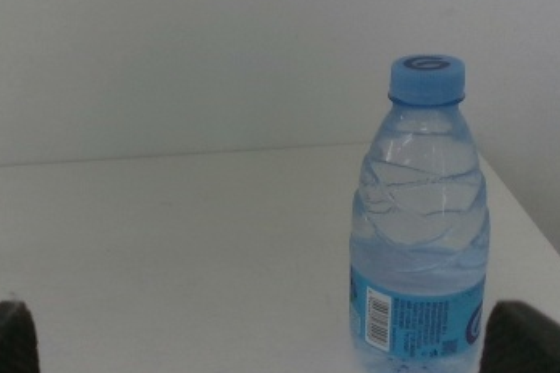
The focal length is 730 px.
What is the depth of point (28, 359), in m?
0.112
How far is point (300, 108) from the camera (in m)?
0.645
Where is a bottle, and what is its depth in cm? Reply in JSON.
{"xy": [419, 240], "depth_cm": 33.7}
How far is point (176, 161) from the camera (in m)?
0.637
